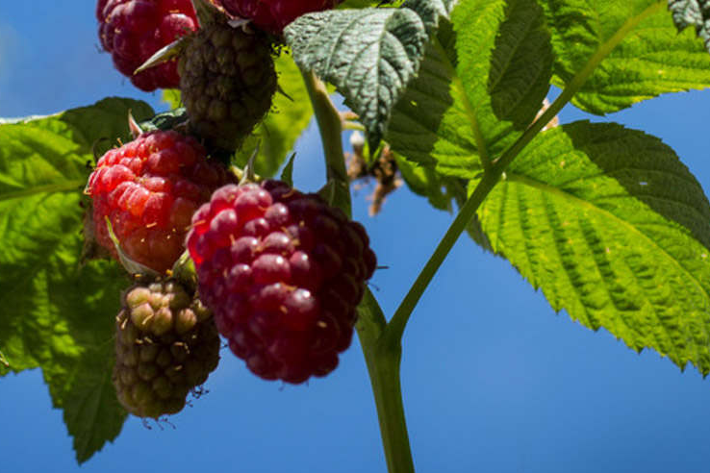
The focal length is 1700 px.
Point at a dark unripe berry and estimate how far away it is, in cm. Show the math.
Pixel: (162, 348)
Edge pixels: (150, 415), (173, 280)
Span in the image = sqrt((173 - 150)^2 + (415 - 280)^2) = 137 px
Physical span ≈ 1.4 cm
Distance = focal length * physical span / span in the image = 1700 * 1.4 / 137 = 17.4 cm
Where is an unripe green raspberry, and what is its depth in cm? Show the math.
Pixel: (225, 78)
Edge pixels: (220, 11), (226, 150)
Span in the image = sqrt((226 - 220)^2 + (150 - 11)^2) = 139 px
Physical span ≈ 1.5 cm
Distance = focal length * physical span / span in the image = 1700 * 1.5 / 139 = 18.3 cm
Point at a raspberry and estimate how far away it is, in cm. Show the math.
Pixel: (280, 276)
Edge pixels: (235, 184), (327, 372)
Span in the image = sqrt((327 - 235)^2 + (372 - 184)^2) = 209 px
Physical span ≈ 2.1 cm
Distance = focal length * physical span / span in the image = 1700 * 2.1 / 209 = 17.1 cm
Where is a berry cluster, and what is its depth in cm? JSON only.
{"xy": [229, 89], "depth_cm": 18.1}
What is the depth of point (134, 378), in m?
0.178
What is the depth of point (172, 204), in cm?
18.3
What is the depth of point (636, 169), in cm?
19.4
